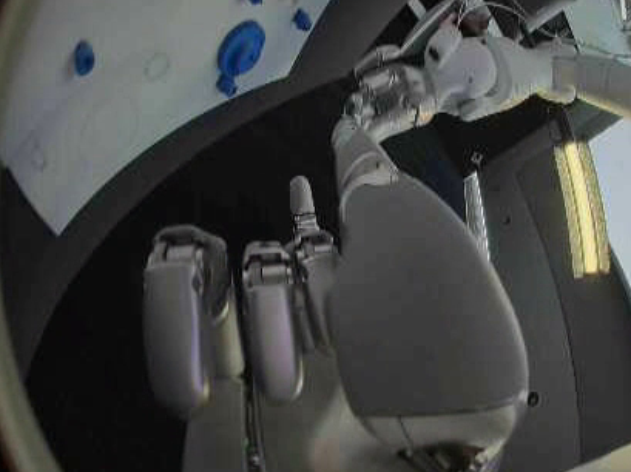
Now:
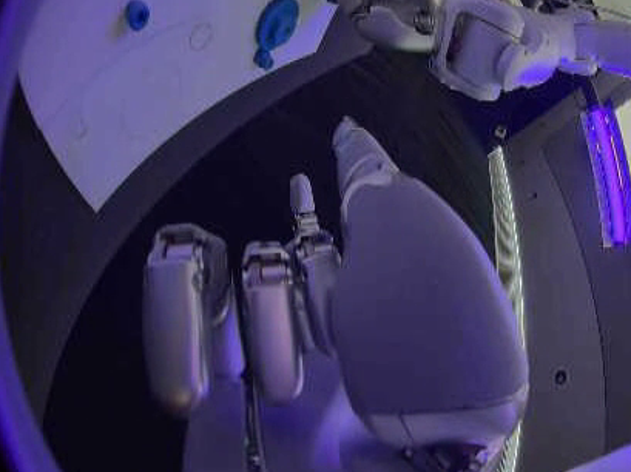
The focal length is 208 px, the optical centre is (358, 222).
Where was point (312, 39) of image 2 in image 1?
[281, 64]
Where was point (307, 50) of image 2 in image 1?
[277, 74]
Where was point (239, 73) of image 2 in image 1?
[201, 99]
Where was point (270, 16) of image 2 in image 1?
[233, 43]
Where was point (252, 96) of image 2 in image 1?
[217, 120]
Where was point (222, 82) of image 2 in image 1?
[183, 109]
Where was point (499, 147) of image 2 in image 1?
[474, 172]
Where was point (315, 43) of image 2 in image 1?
[285, 68]
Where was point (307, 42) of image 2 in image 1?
[276, 67]
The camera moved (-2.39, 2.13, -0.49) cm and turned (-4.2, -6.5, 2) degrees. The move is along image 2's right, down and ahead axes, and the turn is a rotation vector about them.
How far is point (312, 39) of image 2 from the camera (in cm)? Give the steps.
In image 1: (281, 64)
Lens distortion: too large to triangulate
Depth by eye ≈ 29.9 cm
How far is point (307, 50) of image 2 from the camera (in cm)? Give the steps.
In image 1: (277, 74)
Lens distortion: too large to triangulate
Depth by eye ≈ 31.4 cm
